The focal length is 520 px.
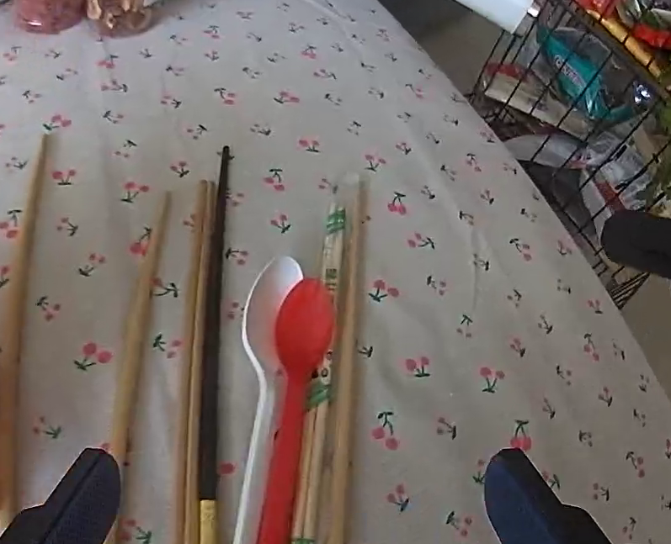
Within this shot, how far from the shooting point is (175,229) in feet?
0.85

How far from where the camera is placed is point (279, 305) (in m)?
0.24

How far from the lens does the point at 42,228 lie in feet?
0.77

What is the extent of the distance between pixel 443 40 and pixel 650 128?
823mm

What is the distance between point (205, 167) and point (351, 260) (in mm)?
100

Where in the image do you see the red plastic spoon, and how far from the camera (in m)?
(293,463), 0.208 m

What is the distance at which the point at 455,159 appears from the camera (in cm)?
36.1

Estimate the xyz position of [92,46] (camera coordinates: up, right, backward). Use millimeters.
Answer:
(167, -172, -318)

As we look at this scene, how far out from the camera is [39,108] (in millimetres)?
275

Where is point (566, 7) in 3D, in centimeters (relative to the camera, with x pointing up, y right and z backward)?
(25.6, 22.1, -41.3)

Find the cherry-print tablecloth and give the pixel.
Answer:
[491, 270]

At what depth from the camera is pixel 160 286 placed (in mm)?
240

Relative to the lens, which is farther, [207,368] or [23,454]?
[207,368]

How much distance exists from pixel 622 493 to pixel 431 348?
0.478 feet

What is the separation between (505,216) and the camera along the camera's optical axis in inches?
13.41

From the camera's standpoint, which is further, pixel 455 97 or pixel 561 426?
pixel 455 97

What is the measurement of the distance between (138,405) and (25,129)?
18.7 centimetres

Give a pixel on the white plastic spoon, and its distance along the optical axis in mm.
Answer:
(262, 422), 219 mm

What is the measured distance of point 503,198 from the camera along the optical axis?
35.2cm

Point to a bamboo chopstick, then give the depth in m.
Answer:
(14, 329), 0.201 m

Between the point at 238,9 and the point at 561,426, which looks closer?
the point at 561,426

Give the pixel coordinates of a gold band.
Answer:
(208,541)
